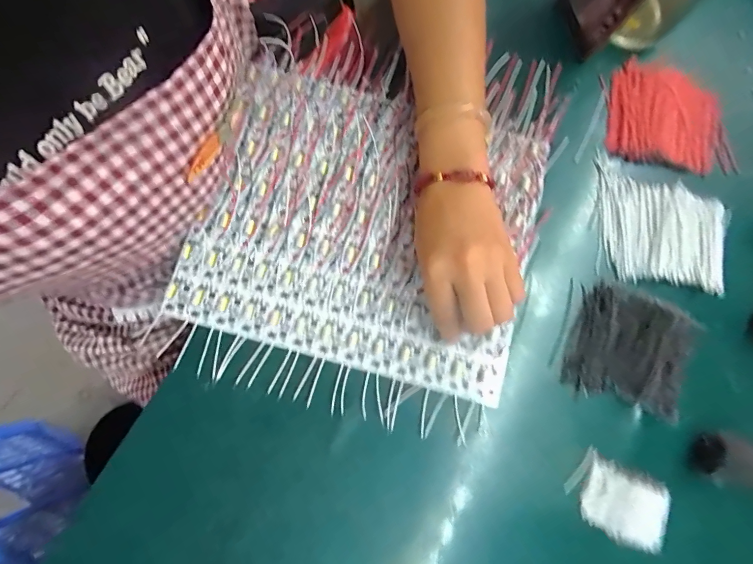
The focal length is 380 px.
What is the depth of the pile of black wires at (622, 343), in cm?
32.0
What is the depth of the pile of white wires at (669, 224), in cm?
34.2
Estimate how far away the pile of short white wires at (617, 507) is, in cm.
30.0
